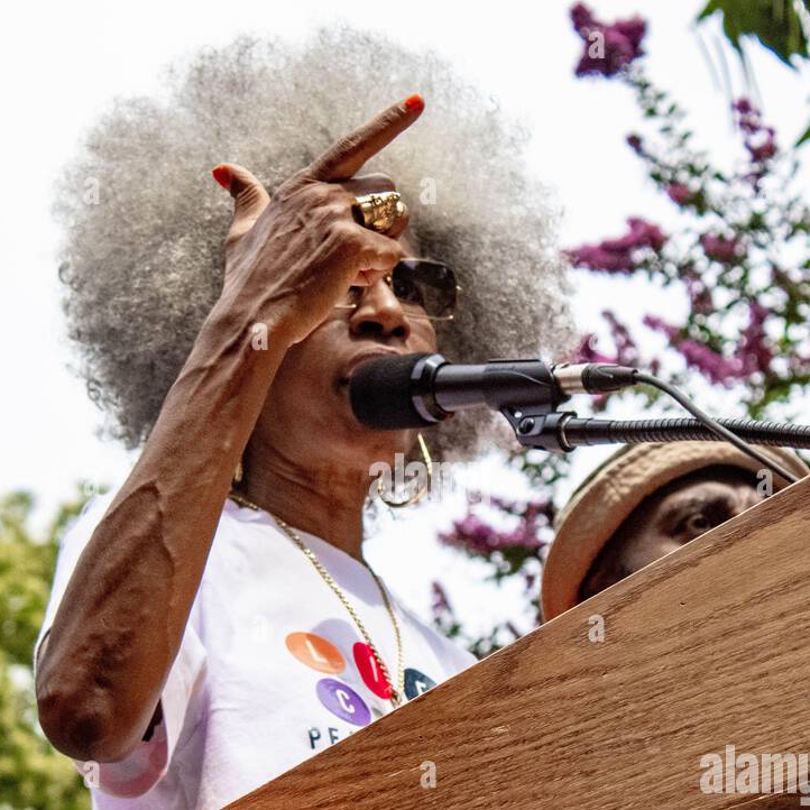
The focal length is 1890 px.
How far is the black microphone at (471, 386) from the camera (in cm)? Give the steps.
Opposite edges: (347, 395), (635, 375)
Physical size across the line of sight ≈ 32.6 cm
Size in pixels = √((635 - 347)² + (395 - 375)²) = 289 px
Distance from the camera = focal length · physical size / size in pixels = 1890 · 32.6 / 289 = 213.2 cm
